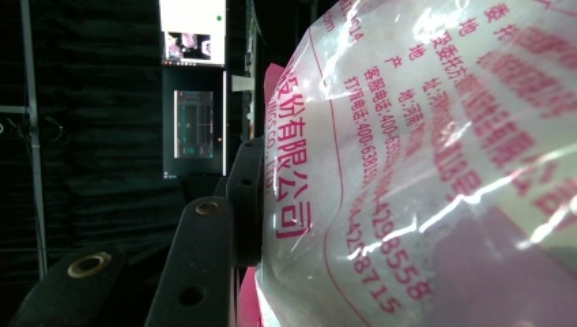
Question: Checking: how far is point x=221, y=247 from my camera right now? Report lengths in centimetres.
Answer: Looks like 6.3 cm.

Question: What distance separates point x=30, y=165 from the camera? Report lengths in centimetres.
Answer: About 208.0 cm from the camera.

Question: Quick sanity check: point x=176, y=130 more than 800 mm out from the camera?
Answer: yes

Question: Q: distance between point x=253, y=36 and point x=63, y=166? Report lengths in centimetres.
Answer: About 178.5 cm, straight-line.

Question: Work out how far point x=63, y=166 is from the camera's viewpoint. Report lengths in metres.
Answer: Roughly 2.074 m.

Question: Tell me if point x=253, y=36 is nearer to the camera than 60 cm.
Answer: no

